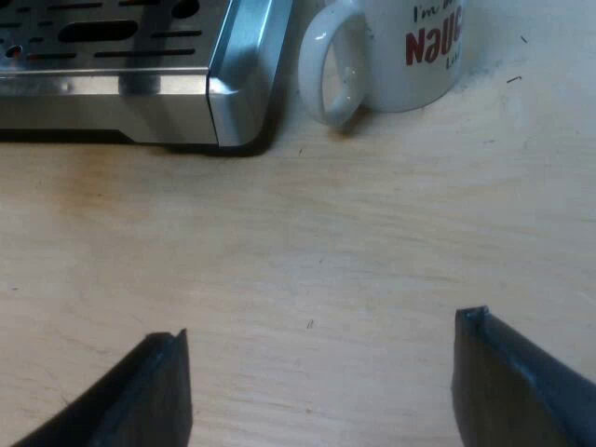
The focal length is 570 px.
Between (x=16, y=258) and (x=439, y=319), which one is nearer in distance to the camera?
(x=439, y=319)

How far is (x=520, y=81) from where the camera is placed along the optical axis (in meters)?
0.358

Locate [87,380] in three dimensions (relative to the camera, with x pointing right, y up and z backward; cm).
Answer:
(-11.7, -7.8, -30.5)

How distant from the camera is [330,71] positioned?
0.391 m

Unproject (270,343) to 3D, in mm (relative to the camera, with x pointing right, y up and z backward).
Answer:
(-19, -58, -298)

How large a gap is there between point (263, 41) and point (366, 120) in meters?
0.080

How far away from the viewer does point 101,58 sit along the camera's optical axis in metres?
0.350

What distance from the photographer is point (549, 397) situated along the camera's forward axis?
8.0cm

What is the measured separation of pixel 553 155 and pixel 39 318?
309mm

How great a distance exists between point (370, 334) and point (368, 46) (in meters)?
0.159

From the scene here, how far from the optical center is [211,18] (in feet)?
1.151

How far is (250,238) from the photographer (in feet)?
1.092

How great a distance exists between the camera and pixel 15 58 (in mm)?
365

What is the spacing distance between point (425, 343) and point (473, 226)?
0.073 meters

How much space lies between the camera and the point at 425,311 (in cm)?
29.2

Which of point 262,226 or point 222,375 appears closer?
point 222,375

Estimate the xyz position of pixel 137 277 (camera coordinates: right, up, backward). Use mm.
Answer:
(-99, -25, -333)

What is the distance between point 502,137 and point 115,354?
9.95 inches

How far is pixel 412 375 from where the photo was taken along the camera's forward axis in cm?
27.6

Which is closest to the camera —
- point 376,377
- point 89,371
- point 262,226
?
point 376,377

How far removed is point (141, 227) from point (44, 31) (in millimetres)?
148

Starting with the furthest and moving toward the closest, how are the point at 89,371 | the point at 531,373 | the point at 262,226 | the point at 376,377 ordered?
the point at 262,226
the point at 89,371
the point at 376,377
the point at 531,373

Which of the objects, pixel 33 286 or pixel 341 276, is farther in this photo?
pixel 33 286
